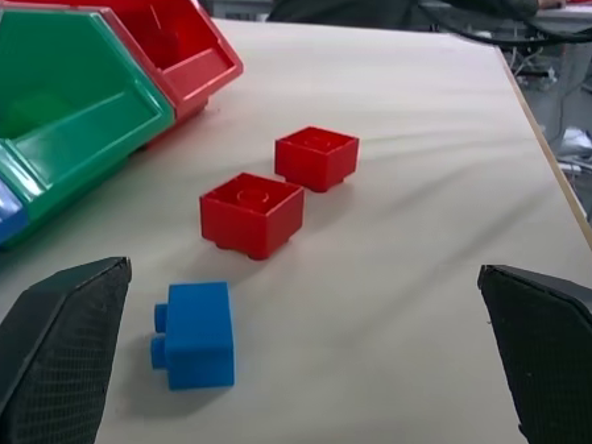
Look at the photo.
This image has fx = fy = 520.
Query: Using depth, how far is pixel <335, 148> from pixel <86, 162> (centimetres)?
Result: Close to 12.1 centimetres.
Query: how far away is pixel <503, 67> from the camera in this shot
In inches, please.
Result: 22.4 inches.
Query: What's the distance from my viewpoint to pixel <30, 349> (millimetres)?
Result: Looks like 63 millimetres.
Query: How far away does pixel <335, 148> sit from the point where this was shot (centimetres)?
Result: Maybe 26.9 centimetres.
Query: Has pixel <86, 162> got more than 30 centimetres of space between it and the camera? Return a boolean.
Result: False
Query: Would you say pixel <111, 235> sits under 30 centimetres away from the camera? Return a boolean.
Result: True
